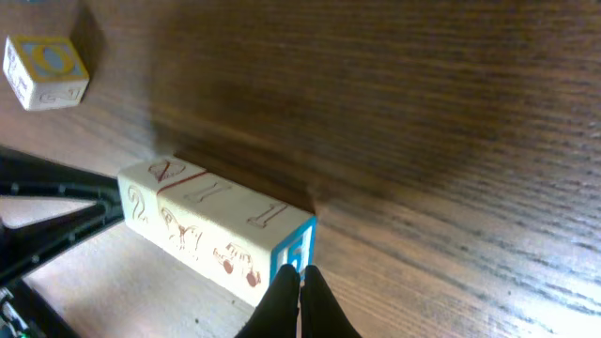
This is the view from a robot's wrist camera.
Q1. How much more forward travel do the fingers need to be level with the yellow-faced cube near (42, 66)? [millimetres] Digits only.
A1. 108

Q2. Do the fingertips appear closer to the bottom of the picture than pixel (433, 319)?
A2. no

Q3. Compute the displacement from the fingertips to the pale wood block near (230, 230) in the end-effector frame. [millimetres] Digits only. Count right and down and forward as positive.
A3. (-24, -6, 17)

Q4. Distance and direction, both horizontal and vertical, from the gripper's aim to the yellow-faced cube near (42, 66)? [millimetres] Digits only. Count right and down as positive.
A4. (-146, -52)

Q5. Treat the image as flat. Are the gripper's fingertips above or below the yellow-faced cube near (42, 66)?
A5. below

